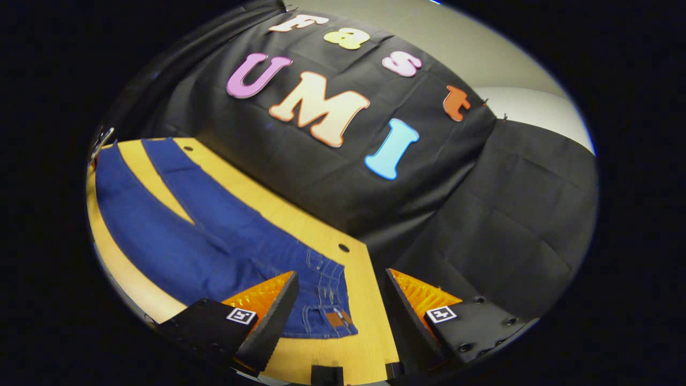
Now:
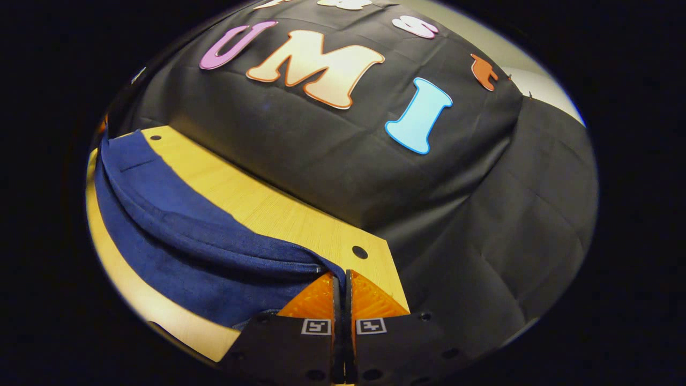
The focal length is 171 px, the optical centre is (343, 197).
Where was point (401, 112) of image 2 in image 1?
[377, 148]
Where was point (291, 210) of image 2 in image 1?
[295, 216]
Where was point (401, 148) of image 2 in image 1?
[376, 176]
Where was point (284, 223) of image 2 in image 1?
[292, 223]
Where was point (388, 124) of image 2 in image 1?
[367, 158]
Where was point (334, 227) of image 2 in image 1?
[325, 230]
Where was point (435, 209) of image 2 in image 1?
[405, 221]
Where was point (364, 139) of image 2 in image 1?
[349, 168]
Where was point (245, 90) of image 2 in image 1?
[267, 124]
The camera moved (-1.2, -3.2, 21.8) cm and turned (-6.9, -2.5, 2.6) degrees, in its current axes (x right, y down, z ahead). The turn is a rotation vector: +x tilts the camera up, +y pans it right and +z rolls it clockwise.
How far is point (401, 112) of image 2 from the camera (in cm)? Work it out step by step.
Same point in image 1: (377, 148)
Lens distortion: too large to triangulate
Depth by eye ≈ 42.0 cm
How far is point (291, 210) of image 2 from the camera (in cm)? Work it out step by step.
Same point in image 1: (295, 216)
Lens distortion: small
Without the rotation = (295, 216) rotated by (6.9, 2.5, -2.6) degrees = (304, 197)
Parallax in x = 304 - 291 = 13 px
Pixels from centre = 304 - 343 = -39 px
Depth = (focal length * move right - pixels from centre * move ahead) / parallax = (171 * (-1.2) - (-39) * 21.8) / 13 = (-205.2 - (-850.2)) / 13 = 645 / 13 = 49.6 cm
